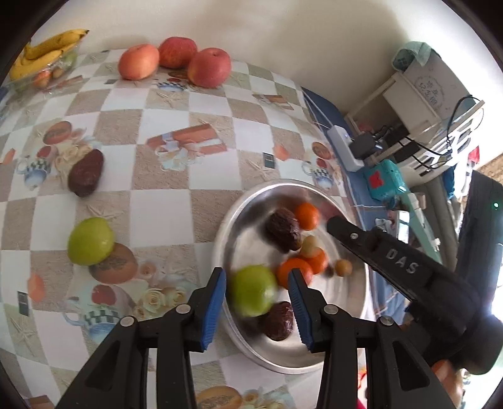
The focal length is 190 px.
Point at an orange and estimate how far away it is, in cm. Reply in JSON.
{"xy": [306, 213], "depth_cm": 23.2}
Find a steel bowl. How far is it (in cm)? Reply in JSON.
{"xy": [241, 244], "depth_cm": 20.5}
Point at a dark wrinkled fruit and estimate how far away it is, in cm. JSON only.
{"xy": [91, 169], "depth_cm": 13.1}
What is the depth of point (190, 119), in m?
0.222
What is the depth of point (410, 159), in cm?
35.9
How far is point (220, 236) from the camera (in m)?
0.165
